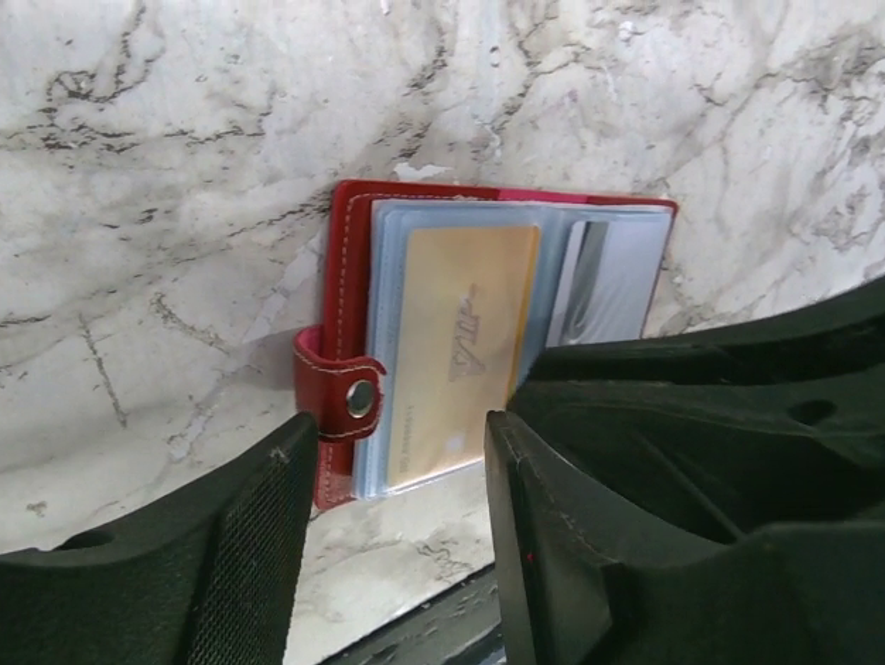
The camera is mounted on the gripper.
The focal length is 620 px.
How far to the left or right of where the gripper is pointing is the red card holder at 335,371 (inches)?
0.6in to the left
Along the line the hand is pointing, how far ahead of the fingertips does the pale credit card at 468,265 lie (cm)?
about 5.9cm
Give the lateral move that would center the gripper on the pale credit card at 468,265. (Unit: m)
0.019m to the right
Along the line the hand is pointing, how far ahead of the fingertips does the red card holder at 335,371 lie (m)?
about 0.009m
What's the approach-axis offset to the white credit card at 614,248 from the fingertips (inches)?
about 3.7in
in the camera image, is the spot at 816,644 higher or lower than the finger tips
lower
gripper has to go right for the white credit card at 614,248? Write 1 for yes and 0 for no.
1
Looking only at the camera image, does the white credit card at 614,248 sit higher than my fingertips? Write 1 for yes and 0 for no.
1
